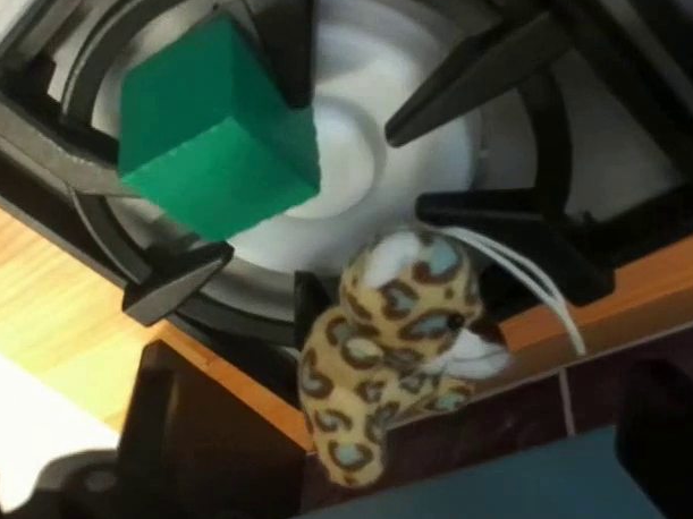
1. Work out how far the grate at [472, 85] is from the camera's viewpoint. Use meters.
0.163
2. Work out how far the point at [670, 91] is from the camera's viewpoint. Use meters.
0.167
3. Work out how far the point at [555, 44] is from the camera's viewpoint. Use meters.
0.157
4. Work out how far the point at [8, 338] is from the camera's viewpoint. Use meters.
0.285
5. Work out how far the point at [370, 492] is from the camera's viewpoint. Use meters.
0.274
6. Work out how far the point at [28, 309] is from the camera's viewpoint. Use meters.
0.273
